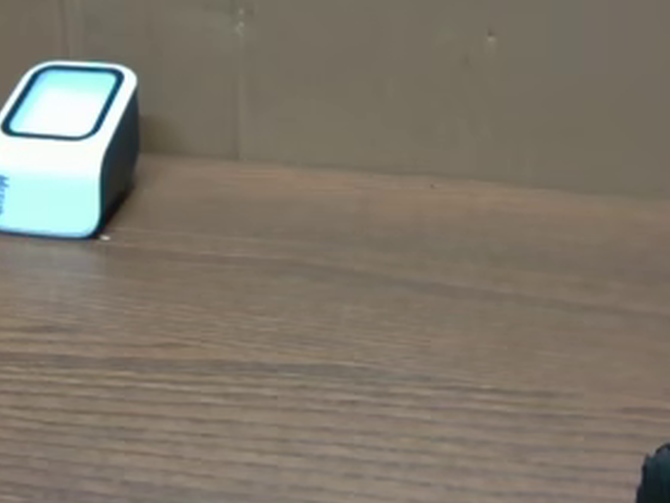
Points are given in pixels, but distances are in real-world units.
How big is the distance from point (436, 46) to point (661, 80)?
0.536 ft

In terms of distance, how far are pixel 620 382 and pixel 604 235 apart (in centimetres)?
16.9

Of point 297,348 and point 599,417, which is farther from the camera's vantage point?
point 297,348

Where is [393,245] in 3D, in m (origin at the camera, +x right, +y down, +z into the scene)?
(0.039, -0.005, 0.535)

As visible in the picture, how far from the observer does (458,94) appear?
1.973 ft

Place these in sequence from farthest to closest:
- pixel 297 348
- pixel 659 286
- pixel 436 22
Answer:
pixel 436 22
pixel 659 286
pixel 297 348

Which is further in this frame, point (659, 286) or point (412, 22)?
point (412, 22)

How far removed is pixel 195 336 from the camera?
43.1 centimetres

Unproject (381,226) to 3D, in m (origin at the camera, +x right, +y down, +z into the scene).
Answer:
(0.032, -0.019, 0.559)

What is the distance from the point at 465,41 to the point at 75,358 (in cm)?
36.1

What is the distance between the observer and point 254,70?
0.614 metres

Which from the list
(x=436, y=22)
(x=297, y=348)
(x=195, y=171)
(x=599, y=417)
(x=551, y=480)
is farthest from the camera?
(x=195, y=171)

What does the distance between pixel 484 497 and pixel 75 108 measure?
366 millimetres

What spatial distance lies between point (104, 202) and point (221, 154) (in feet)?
0.524

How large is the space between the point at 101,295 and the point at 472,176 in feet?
1.036

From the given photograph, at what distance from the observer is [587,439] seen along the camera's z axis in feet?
1.239

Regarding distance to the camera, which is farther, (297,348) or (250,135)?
(250,135)

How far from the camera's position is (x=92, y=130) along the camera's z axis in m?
0.510

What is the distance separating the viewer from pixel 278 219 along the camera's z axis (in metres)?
0.559

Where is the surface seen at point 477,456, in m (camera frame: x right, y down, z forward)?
(0.064, 0.092, 0.365)

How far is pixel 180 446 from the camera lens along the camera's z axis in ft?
1.170

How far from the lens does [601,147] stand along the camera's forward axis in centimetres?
60.7

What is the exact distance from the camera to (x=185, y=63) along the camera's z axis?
2.029 ft
